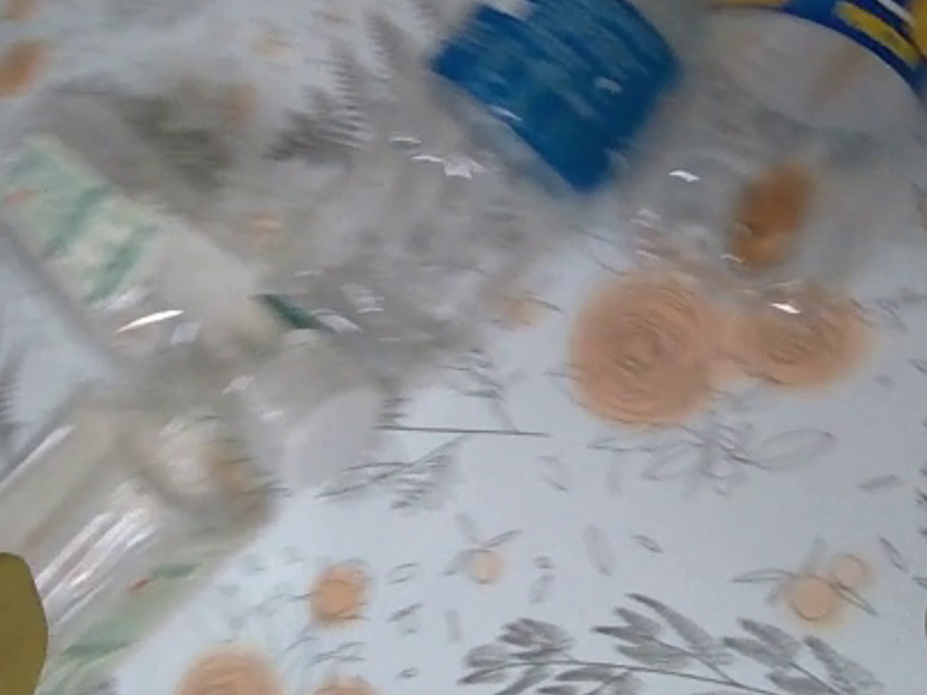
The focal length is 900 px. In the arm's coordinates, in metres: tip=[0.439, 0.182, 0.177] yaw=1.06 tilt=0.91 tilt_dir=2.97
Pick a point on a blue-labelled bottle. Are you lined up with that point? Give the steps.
Blue-labelled bottle: pixel (560, 67)
Spot straight below the gripper: (730, 605)
Offset right in the picture ≈ -0.018 m
Offset up in the picture ≈ 0.130 m
Picture right, in the arm's axes = (cos(yaw), sin(yaw)) = (cos(1.06), sin(1.06)) = (0.489, 0.872)
Picture up, in the arm's axes = (-sin(yaw), cos(yaw)) = (-0.872, 0.489)
Move = offset right * picture right + offset up * picture up = -0.018 * (0.489, 0.872) + 0.130 * (-0.872, 0.489) = (-0.122, 0.048) m
New position = tip + move = (0.439, 0.182) + (-0.122, 0.048) = (0.317, 0.230) m
Distance to move = sqrt((-0.122)^2 + 0.048^2) = 0.131 m
Lined up (within 0.02 m)? 0.131 >= 0.02, so no
